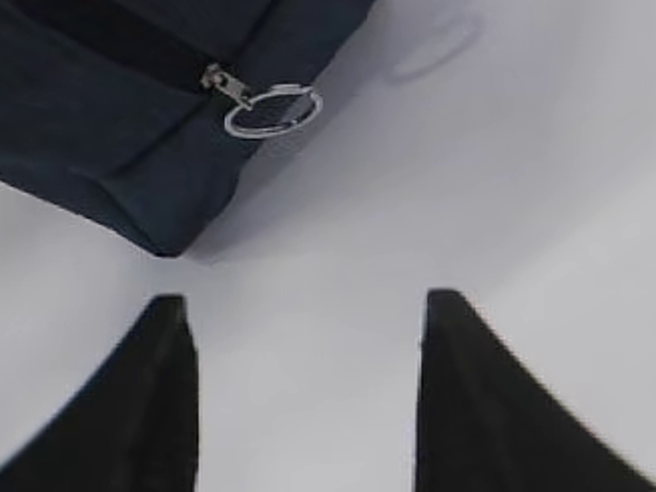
farther from viewpoint the spot at pixel (307,374) vs the spot at pixel (73,416)	spot at pixel (307,374)
the spot at pixel (400,125) range from camera (centimeters)	34
the spot at pixel (466,109) observed depth (centimeters)	33
Euclidean the spot at pixel (400,125)–the spot at pixel (25,183) (centimeters)	13
the spot at pixel (584,133) distance to camera (centimeters)	32
depth reading for the spot at pixel (25,183) (centimeters)	30
